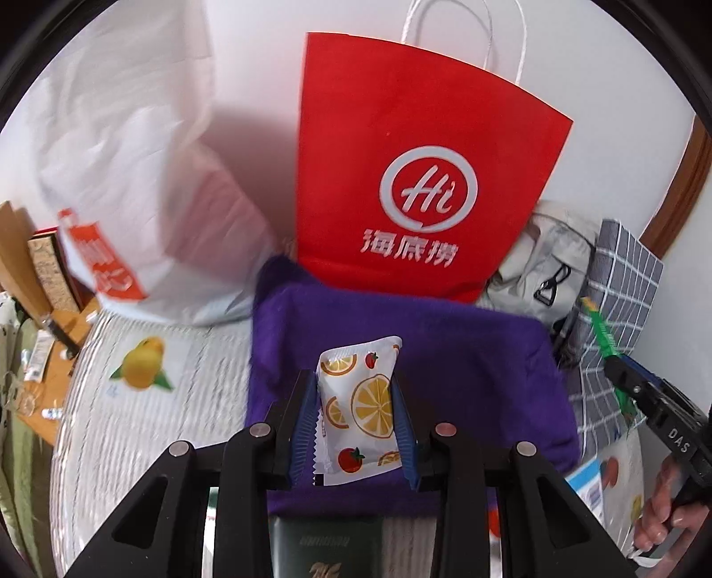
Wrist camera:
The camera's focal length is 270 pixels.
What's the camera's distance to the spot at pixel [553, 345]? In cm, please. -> 30.6 cm
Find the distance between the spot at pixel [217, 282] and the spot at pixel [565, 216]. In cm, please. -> 37.9 cm
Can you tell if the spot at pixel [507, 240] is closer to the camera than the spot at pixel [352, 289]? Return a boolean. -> true
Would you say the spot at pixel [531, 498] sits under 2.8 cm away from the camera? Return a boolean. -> false
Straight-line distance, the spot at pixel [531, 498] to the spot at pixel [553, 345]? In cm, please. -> 35.6 cm
